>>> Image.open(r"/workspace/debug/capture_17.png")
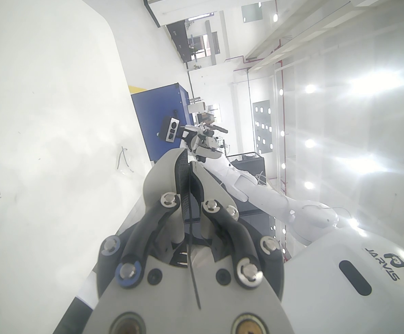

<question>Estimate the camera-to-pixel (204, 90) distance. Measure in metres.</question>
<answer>Approximately 6.51 m</answer>
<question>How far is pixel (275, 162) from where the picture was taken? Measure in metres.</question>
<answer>Approximately 6.81 m</answer>
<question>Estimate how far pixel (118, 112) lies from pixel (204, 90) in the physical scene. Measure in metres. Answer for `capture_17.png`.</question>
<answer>Approximately 6.69 m</answer>
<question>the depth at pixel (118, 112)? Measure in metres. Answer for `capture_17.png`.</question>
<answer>Approximately 0.50 m</answer>
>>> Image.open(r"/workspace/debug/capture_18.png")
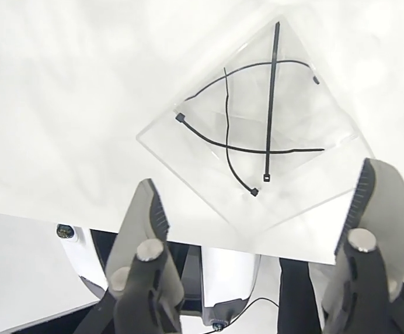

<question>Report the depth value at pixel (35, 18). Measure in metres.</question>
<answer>Approximately 0.17 m</answer>
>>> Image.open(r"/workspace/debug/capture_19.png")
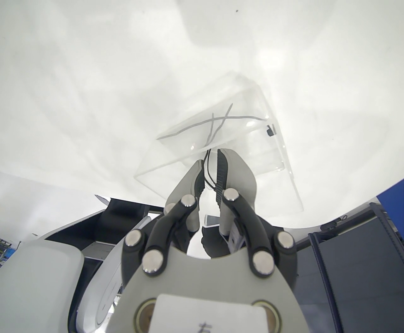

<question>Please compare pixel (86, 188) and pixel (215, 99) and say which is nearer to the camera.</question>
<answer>Pixel (215, 99)</answer>
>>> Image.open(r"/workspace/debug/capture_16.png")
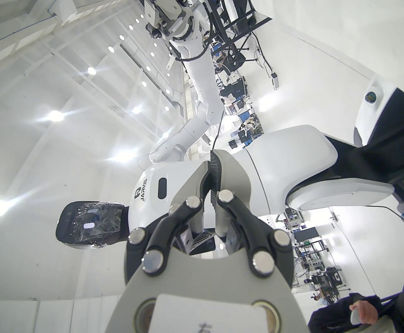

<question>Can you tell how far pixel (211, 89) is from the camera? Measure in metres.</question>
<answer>Approximately 0.52 m</answer>
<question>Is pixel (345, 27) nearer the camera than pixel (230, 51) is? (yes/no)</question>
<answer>Yes</answer>
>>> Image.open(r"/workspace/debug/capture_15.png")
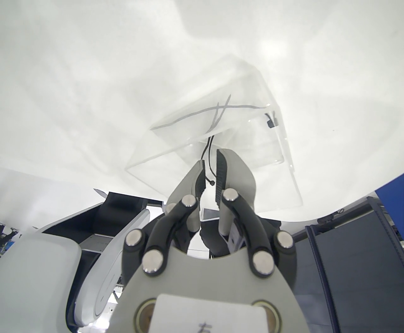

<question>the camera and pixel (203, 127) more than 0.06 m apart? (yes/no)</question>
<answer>Yes</answer>
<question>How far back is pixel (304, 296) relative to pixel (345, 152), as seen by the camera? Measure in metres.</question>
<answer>Approximately 1.52 m</answer>
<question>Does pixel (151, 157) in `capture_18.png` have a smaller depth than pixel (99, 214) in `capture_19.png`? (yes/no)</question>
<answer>Yes</answer>
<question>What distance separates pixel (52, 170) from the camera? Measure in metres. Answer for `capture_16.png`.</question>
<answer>Approximately 2.51 m</answer>
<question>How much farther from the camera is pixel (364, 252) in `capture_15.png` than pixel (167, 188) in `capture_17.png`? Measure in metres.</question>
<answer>1.20 m</answer>
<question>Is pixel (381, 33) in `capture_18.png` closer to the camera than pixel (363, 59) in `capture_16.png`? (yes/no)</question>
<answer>Yes</answer>
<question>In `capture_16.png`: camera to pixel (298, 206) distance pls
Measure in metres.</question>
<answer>Approximately 0.40 m</answer>
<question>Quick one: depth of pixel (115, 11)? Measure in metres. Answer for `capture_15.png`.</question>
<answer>Approximately 0.06 m</answer>
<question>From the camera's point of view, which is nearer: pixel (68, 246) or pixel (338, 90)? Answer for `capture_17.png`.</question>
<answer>Pixel (68, 246)</answer>
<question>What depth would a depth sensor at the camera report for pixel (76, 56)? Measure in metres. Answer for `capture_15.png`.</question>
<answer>Approximately 0.08 m</answer>
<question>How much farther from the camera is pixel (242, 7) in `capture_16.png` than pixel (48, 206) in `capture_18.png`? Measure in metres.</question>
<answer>1.41 m</answer>
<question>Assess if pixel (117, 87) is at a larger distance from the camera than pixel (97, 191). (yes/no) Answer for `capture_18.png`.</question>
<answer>No</answer>
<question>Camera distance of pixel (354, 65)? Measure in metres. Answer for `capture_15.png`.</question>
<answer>Approximately 0.08 m</answer>
